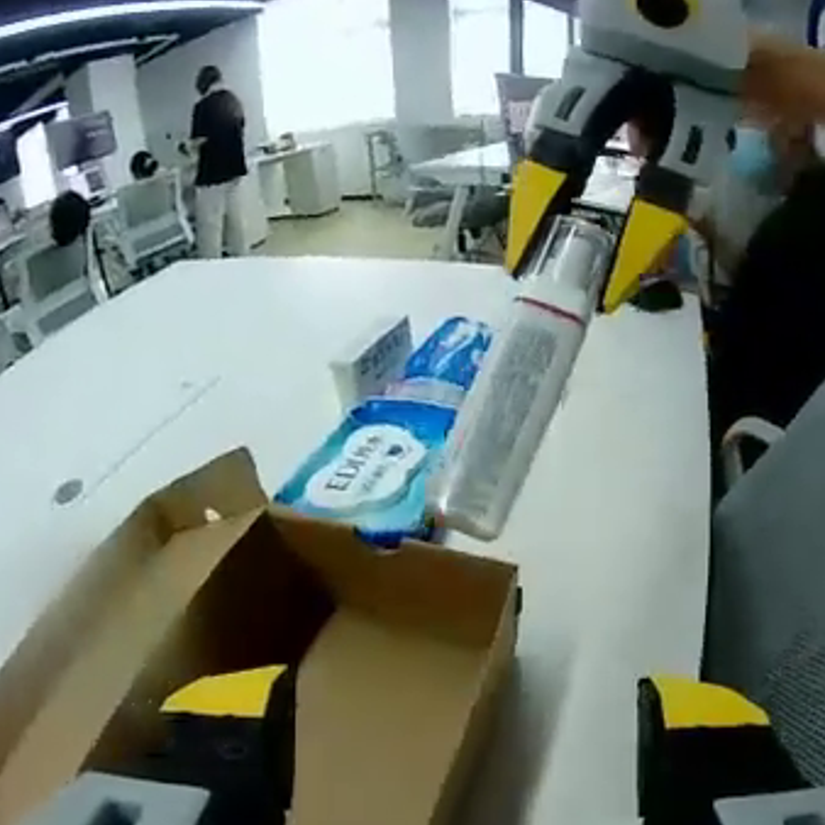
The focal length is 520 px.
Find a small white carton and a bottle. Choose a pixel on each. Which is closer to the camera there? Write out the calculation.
Small white carton: at (372, 362), depth: about 50.7 cm
Bottle: at (506, 403), depth: about 16.8 cm
Comparison: 16.8 < 50.7
Answer: bottle
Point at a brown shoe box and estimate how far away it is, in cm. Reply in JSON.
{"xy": [277, 650], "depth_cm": 29.4}
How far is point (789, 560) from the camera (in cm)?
29.1
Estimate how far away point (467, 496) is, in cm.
16.6
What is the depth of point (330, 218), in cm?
426.1
